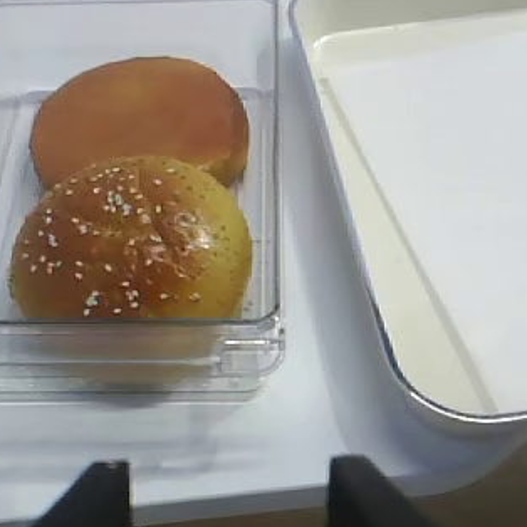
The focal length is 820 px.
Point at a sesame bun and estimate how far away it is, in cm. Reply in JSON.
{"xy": [128, 239], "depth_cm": 29.1}
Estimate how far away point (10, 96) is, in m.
0.405
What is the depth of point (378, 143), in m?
0.370
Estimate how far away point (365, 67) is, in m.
0.400
